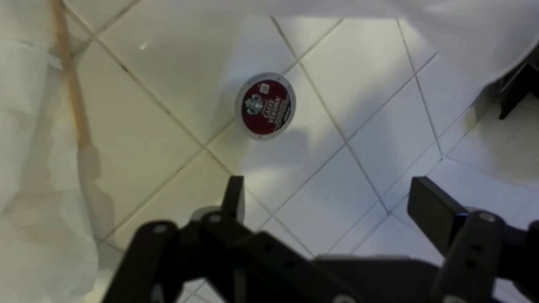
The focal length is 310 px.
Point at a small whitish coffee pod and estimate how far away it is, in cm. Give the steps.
Location: (264, 107)
Edges: (241, 128), (290, 83)
Span in pixels = sqrt((290 - 241)^2 + (128 - 83)^2) = 67 px
Physical span ≈ 4.8 cm
Distance from the camera = focal length * physical span / span in pixels = 310 * 4.8 / 67 = 22.2 cm
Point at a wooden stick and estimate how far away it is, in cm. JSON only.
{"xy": [72, 73], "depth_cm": 20.0}
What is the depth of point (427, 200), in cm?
14.3
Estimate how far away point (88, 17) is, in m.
0.194
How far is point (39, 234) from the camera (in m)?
0.219
